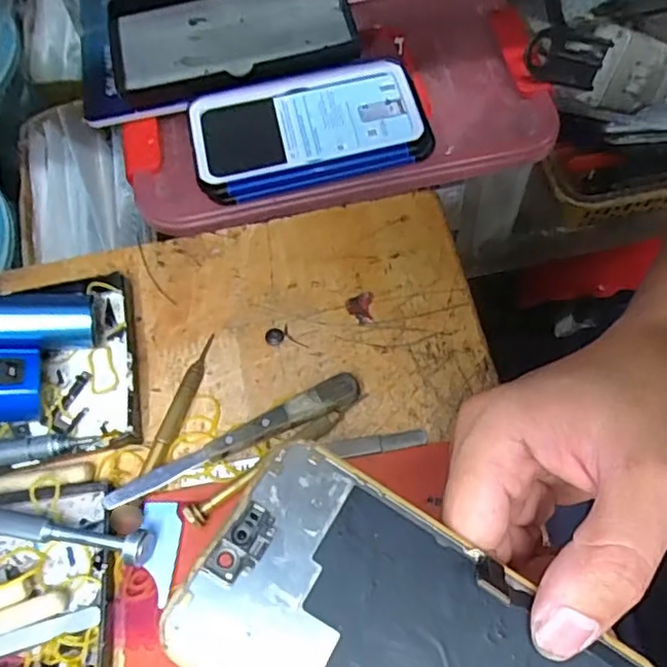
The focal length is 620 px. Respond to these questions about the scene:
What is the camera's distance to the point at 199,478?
1.061ft

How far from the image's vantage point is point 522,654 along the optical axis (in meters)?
0.174

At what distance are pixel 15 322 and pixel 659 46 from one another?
1.586ft

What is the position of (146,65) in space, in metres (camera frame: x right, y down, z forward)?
(-0.137, -0.198, 0.483)

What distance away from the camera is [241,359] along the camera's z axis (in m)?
0.355

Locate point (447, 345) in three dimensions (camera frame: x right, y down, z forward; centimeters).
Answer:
(6.5, 0.7, 34.8)

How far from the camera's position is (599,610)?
166 mm

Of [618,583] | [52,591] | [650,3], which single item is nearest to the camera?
[618,583]

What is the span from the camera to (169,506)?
31.3 centimetres

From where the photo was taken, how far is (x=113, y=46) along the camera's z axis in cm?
48.6

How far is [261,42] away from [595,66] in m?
0.255

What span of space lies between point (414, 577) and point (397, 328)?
19.4 cm

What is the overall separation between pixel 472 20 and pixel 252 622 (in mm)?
497

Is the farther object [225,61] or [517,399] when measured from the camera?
[225,61]

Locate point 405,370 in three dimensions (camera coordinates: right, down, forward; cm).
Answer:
(4.1, 2.1, 34.3)

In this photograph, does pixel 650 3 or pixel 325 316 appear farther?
pixel 650 3

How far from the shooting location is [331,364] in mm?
349

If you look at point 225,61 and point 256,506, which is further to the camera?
point 225,61

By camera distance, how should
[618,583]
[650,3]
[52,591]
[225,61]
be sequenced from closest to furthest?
[618,583]
[52,591]
[225,61]
[650,3]

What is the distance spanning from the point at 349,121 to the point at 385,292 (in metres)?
0.150

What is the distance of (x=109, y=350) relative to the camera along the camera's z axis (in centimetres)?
36.1

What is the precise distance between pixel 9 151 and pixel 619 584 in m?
0.631

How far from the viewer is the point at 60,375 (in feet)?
1.172
